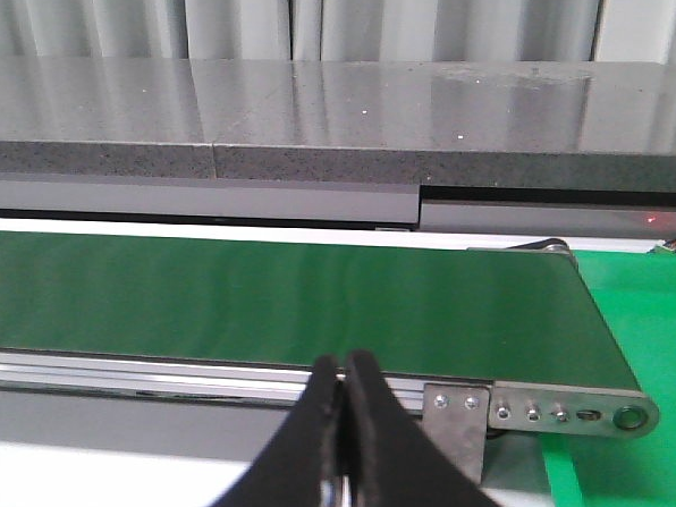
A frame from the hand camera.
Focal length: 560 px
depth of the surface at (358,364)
107 mm.
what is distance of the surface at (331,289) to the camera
375 mm.
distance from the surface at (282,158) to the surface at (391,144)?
115 mm.
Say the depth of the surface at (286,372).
305 mm.
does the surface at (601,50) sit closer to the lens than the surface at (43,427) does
No.
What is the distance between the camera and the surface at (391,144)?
582 mm.
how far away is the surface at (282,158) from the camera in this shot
585 mm.
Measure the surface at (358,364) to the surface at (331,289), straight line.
268 mm.
